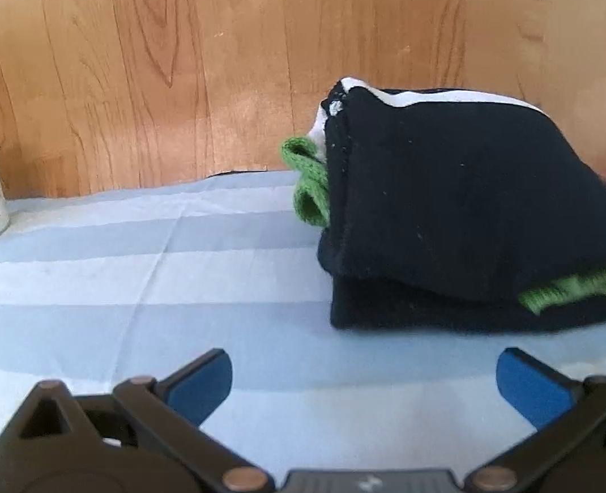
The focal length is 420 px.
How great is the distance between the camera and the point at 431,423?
15.4 centimetres

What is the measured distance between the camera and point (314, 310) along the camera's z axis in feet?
0.743

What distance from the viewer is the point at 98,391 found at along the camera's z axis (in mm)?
186

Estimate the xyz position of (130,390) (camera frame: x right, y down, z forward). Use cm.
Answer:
(-4.1, 3.3, 8.9)

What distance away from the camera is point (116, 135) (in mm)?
432

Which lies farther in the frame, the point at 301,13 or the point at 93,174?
the point at 93,174

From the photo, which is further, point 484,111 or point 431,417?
point 484,111

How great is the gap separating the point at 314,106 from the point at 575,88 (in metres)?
0.284

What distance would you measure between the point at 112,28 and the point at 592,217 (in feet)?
1.484

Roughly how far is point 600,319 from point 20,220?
1.748ft

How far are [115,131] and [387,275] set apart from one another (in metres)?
0.381

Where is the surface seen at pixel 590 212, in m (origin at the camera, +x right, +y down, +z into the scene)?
(0.147, -0.018, 0.181)

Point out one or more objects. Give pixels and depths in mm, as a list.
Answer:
- folded dark cloth [472,216]: 196 mm
- striped sheet [133,272]: 279 mm

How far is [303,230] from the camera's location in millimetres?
309

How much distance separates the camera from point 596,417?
2.53 inches

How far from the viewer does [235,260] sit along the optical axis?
279mm

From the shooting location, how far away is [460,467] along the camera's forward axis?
0.134 m

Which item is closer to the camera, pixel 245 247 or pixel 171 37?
pixel 245 247
